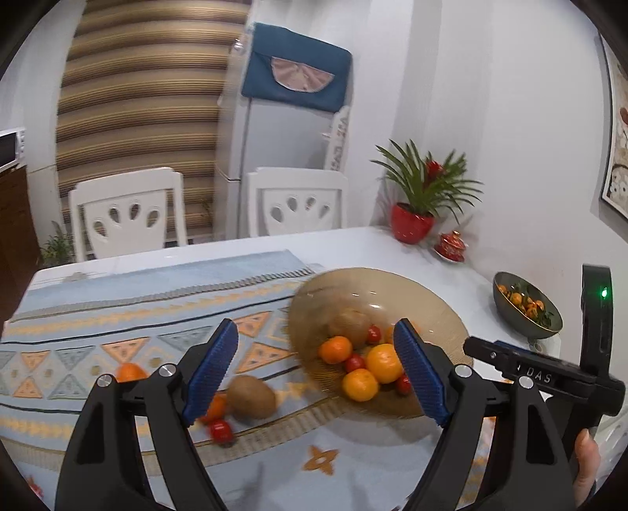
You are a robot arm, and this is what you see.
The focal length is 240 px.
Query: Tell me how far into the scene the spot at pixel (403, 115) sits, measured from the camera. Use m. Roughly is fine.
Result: 0.68 metres
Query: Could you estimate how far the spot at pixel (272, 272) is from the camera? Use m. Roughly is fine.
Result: 0.50 metres
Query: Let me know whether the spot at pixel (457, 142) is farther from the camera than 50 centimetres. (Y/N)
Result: Y
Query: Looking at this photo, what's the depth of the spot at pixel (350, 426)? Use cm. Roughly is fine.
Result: 24 centimetres
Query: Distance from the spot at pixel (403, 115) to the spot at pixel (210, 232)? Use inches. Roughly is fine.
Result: 63 inches
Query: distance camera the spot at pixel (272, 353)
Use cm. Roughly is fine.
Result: 31 centimetres
